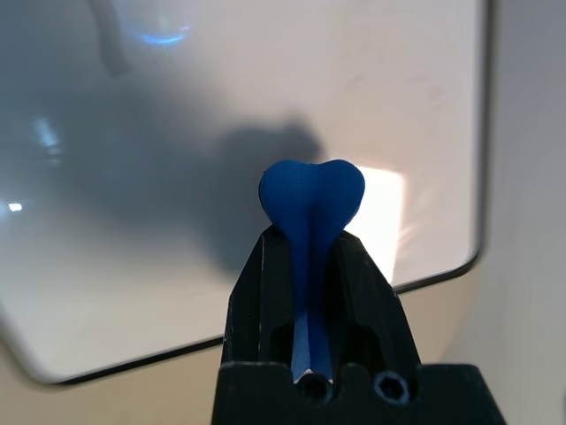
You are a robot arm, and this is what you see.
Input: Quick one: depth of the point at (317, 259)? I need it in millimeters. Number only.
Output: 105
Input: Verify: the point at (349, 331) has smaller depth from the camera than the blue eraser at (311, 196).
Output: Yes.
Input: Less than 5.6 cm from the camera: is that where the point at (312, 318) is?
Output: No.
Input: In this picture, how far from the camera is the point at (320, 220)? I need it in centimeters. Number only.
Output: 11
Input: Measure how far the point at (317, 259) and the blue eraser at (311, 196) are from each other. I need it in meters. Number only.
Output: 0.02
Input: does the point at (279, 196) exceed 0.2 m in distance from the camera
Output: No.
